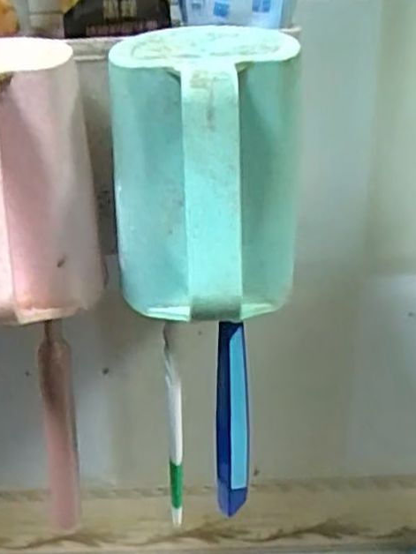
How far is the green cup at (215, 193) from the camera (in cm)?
24.8
